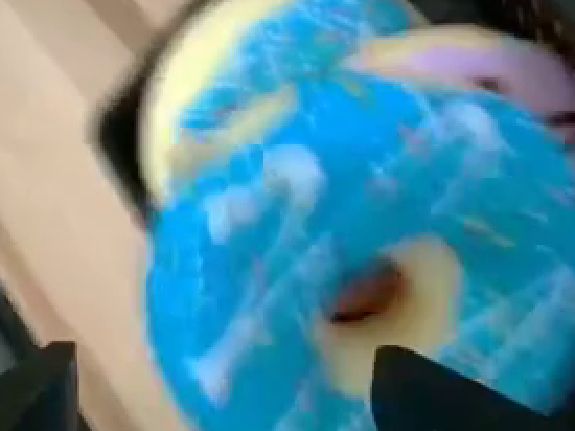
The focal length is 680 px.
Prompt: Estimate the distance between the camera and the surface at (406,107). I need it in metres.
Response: I'd say 0.113m.

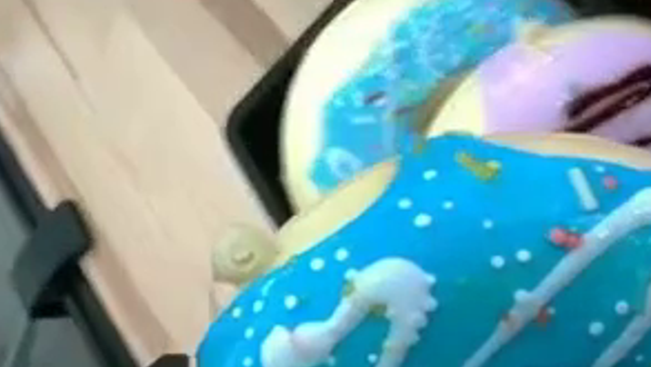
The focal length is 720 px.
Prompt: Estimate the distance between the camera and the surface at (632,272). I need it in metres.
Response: I'd say 0.080m.

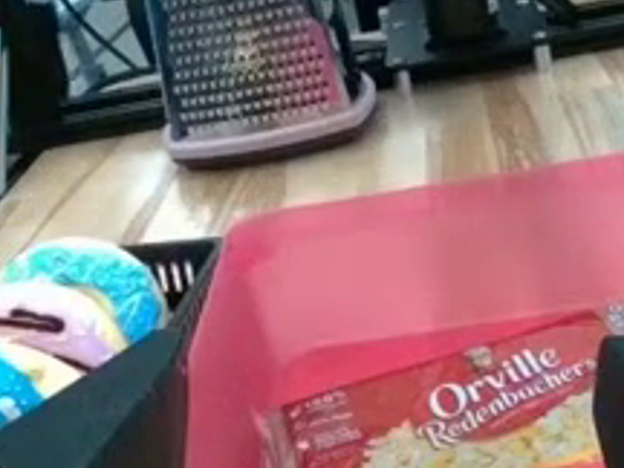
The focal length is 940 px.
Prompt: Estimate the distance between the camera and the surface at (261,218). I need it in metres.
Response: I'd say 0.407m.

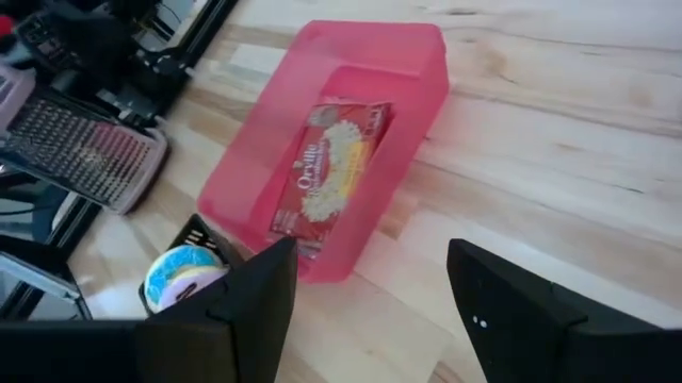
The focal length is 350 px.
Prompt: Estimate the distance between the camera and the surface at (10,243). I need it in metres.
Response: I'd say 0.568m.

